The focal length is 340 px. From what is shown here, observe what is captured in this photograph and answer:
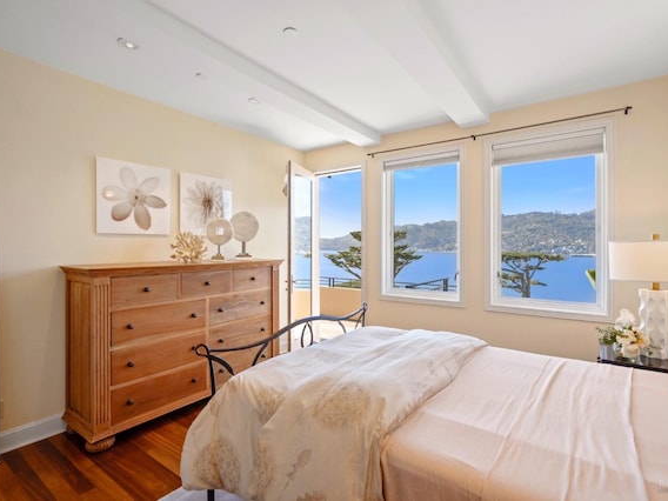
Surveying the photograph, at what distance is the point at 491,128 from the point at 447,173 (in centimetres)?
60

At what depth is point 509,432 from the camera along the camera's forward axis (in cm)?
119

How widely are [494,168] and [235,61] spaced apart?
2563 mm

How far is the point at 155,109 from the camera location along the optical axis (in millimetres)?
2948

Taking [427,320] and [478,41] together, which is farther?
[427,320]

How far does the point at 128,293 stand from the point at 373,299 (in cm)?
259

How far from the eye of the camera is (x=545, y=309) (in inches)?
122

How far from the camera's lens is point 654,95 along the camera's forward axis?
268cm

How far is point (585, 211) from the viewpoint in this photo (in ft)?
10.1

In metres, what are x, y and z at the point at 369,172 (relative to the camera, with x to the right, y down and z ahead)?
(0.42, -0.94, 4.08)

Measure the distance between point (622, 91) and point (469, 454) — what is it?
10.5ft

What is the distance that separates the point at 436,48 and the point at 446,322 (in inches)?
99.8

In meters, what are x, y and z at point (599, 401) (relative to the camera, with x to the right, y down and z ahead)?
(1.09, 0.62, 1.43)

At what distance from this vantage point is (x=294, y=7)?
1.83 meters

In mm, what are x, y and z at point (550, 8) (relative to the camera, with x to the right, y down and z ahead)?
(1197, -1339, 1909)

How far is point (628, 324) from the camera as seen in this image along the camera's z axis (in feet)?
7.38

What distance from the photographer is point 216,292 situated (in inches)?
112

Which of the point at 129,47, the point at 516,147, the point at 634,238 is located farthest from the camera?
the point at 516,147

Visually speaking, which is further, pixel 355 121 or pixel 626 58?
pixel 355 121

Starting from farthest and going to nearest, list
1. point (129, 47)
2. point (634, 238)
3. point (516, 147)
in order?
1. point (516, 147)
2. point (634, 238)
3. point (129, 47)

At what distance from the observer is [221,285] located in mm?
2895

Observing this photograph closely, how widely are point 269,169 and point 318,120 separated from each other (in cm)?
115
